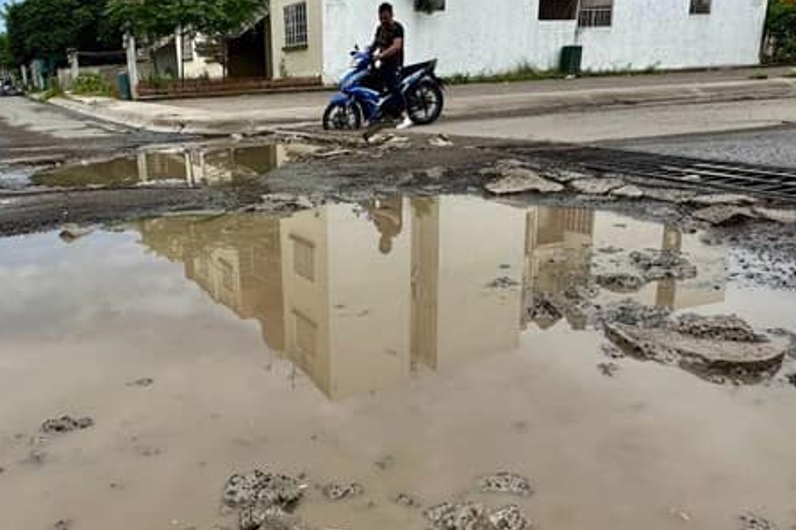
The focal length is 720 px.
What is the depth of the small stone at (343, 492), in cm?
205.3
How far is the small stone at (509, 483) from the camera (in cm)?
206.6
